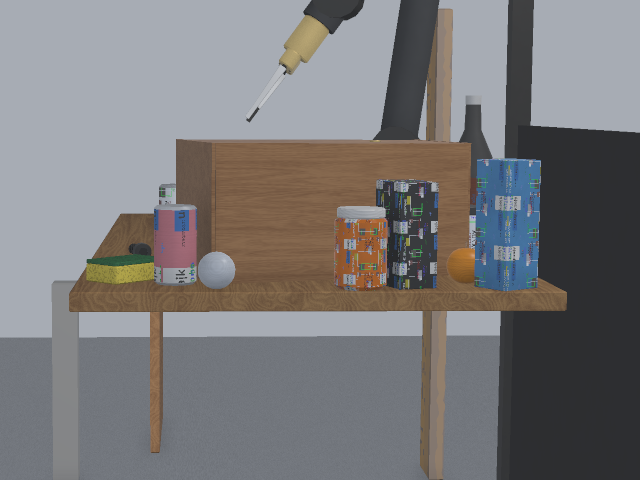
Query: Estimate, in the real 3D scene, the distance from the can seen at (175, 244) to the box seen at (410, 231). Round it.
Result: About 0.4 m.
Query: I'd like the distance from the camera to the box seen at (410, 231). Round it.
Result: About 2.1 m.
Query: depth of the sponge seen at (120, 269)
Round it.
Result: About 2.1 m.
